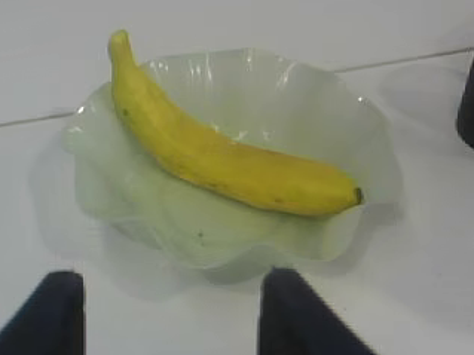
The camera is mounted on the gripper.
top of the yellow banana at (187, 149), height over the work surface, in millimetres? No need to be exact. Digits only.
80
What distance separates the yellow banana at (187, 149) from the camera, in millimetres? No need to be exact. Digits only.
510
